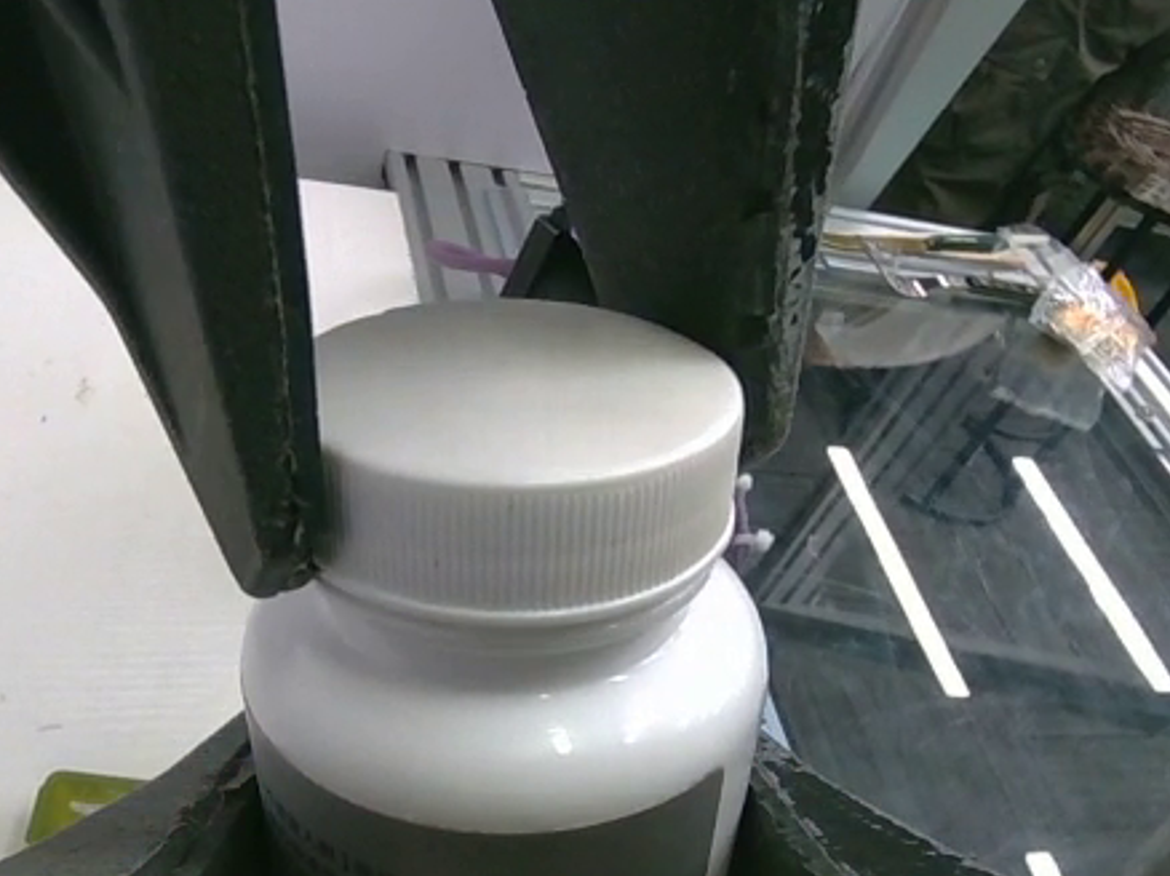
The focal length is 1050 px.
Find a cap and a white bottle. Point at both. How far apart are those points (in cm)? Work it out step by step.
Cap: pixel (535, 458), depth ≈ 7.4 cm
White bottle: pixel (506, 701), depth ≈ 8.3 cm
Difference across the image ≈ 1.8 cm
Depth difference = 8.3 - 7.4 = 0.9 cm
Straight-line distance = √(difference across the image² + depth difference²) = √(1.8² + 0.9²) = 2.0 cm
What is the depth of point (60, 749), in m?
0.36
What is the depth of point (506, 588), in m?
0.08
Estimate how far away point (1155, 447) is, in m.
0.71
